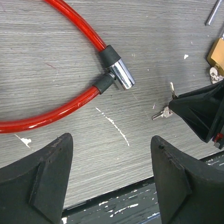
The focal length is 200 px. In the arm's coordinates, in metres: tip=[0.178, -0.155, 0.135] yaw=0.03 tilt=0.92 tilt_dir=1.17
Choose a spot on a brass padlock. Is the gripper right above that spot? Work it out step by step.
Brass padlock: pixel (221, 56)
Going straight down, the gripper lands at: (66, 122)
Gap right in the picture ~ 0.273 m
Gap up in the picture ~ 0.106 m
Picture right, in the arm's axes = (cos(yaw), sin(yaw)) = (cos(0.03), sin(0.03)) = (1.000, 0.030)
Picture up, in the arm's axes = (-sin(yaw), cos(yaw)) = (-0.030, 1.000)
Move = gap right * picture right + gap up * picture up = 0.273 * (1.000, 0.030) + 0.106 * (-0.030, 1.000) = (0.270, 0.114) m
New position = tip + move = (0.178, -0.155) + (0.270, 0.114) = (0.448, -0.041) m
Distance to move = sqrt(0.270**2 + 0.114**2) = 0.293 m
Lined up (within 0.02 m)? 0.293 >= 0.02, so no
